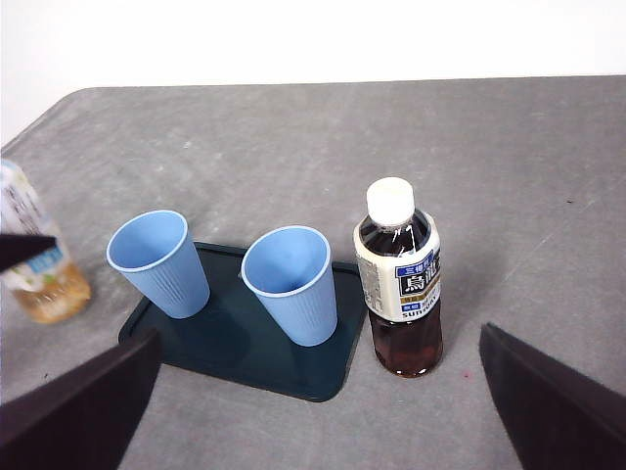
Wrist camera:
Q: How much reach is still needed along the approach axis to get level with the tray @ column 231, row 342? Reply in plain English.
A: It's 11.6 inches.
Q: sideways offset the tray @ column 231, row 342 vs gripper
Reply in plain English.
A: It's 3.8 inches left.
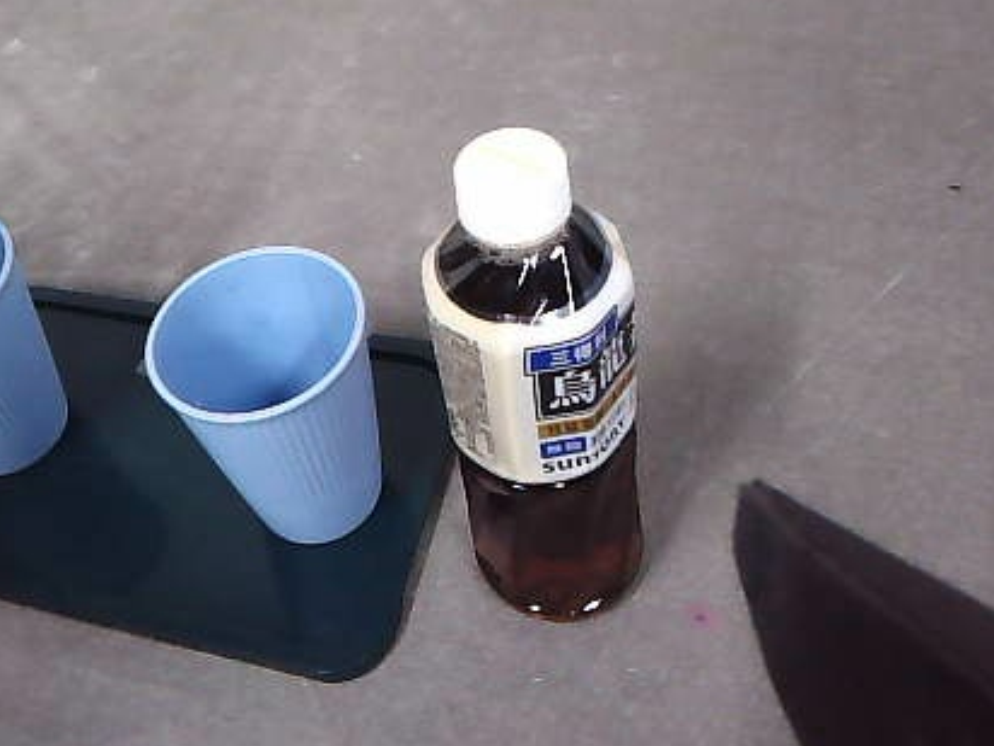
Q: How much reach is still needed along the approach axis to get level with the bottle @ column 529, row 281? Reply in plain English.
A: It's 6.7 inches.
Q: sideways offset the cap @ column 507, row 172 vs gripper
Reply in plain English.
A: It's 1.7 inches right.
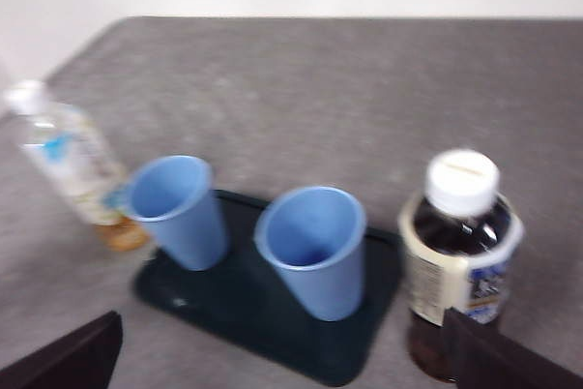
Q: How much reach is still needed along the approach axis to get level with the blue cup @ column 308, row 235? Reply in plain English.
A: It's 10.2 inches.
Q: sideways offset the blue cup @ column 308, row 235 vs gripper
Reply in plain English.
A: It's 1.0 inches right.
